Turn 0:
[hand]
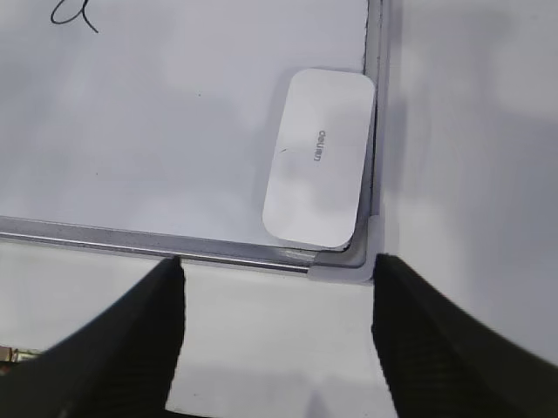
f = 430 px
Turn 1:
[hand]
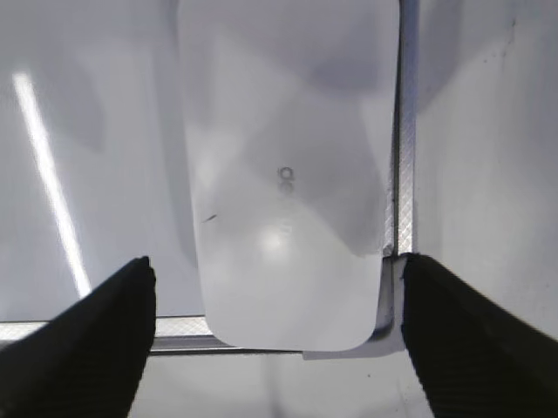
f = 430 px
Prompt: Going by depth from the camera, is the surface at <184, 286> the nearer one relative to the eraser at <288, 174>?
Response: No

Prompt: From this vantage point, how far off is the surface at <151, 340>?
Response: The depth is 117 millimeters.

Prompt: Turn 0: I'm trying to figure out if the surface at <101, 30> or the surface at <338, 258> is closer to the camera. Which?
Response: That would be the surface at <338, 258>.

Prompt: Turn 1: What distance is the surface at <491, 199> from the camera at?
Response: It's about 178 millimeters away.

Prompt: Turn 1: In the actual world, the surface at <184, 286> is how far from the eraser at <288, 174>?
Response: Straight line: 89 millimeters.

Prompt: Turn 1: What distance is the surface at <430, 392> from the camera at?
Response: 103 millimeters.

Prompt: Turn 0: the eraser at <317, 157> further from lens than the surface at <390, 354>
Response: Yes

